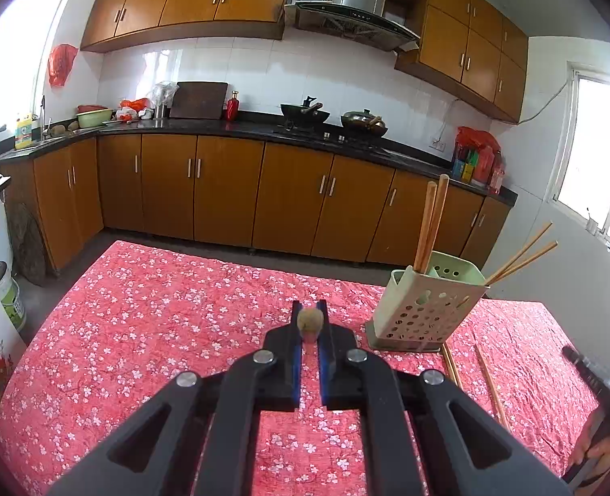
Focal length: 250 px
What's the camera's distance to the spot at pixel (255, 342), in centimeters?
30.0 cm.
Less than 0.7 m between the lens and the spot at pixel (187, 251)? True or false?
False.
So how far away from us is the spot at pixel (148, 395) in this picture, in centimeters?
19.2 cm.
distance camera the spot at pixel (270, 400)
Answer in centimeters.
6.1 cm.
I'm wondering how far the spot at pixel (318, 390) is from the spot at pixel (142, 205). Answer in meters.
1.547 m.
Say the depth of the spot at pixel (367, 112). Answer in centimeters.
138.6 cm.
